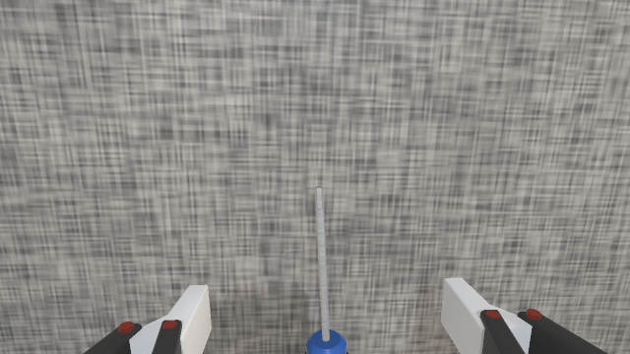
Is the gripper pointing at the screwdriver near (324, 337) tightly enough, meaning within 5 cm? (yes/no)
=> Yes
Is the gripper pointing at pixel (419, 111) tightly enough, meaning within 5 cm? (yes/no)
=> No
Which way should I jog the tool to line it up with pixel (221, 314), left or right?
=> Left
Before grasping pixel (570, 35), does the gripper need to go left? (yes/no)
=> No
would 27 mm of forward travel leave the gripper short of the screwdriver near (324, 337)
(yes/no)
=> No
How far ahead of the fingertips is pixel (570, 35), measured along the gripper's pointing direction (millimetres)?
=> Roughly 28 mm
